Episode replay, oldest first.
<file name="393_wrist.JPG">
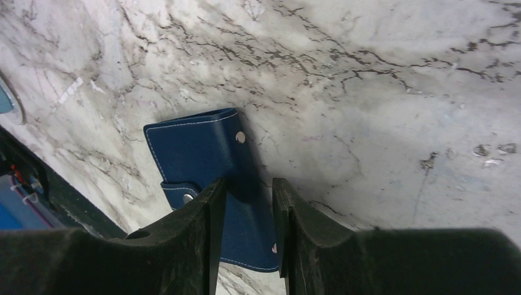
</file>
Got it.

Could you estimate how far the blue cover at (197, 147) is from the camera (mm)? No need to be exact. 152
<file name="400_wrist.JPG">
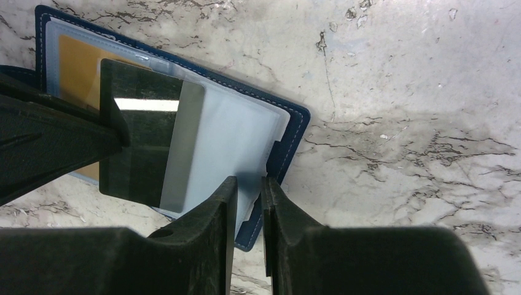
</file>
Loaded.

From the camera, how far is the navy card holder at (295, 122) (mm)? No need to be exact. 143
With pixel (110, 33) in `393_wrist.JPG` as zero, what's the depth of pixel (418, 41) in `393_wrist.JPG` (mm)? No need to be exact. -82
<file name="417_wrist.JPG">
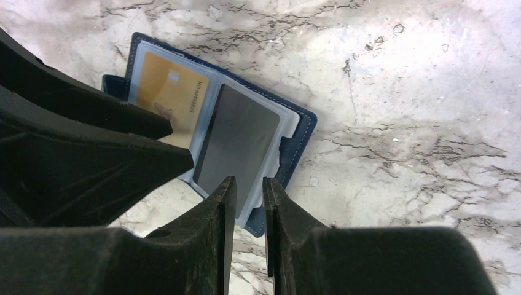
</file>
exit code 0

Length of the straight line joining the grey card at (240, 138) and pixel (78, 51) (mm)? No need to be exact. 167
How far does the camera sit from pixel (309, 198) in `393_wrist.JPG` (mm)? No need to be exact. 146
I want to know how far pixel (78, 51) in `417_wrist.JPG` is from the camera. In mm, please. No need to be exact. 227
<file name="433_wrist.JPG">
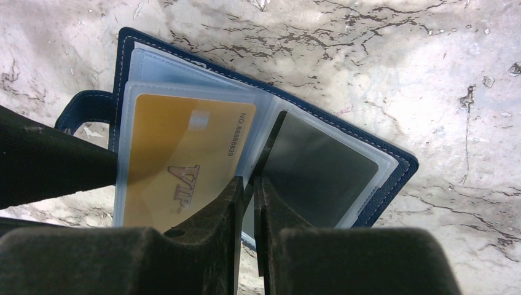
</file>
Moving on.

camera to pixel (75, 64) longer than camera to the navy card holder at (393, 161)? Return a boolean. True
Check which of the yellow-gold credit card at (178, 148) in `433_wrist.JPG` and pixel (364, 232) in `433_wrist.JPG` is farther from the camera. yellow-gold credit card at (178, 148) in `433_wrist.JPG`
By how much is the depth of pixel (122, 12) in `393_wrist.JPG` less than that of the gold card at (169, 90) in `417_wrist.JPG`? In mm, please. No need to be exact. 40
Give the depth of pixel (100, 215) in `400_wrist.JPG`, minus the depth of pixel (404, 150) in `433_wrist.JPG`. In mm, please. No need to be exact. 77
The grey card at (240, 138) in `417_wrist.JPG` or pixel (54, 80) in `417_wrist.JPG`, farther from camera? grey card at (240, 138) in `417_wrist.JPG`
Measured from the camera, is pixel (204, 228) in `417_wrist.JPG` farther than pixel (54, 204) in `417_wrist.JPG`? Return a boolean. False
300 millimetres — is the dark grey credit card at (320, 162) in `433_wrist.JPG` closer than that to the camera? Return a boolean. True
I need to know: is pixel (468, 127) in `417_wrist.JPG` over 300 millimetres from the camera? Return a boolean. False
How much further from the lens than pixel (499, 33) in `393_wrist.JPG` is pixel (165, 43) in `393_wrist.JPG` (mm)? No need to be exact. 71
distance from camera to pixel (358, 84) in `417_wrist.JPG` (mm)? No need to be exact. 174
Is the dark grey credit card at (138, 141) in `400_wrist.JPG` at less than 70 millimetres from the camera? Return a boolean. False
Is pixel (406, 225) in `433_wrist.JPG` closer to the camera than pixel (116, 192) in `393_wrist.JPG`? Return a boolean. True
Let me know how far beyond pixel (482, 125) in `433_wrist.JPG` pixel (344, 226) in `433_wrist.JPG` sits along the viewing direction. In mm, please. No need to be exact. 32
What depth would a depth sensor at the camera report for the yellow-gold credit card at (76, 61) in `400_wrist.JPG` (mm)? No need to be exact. 145
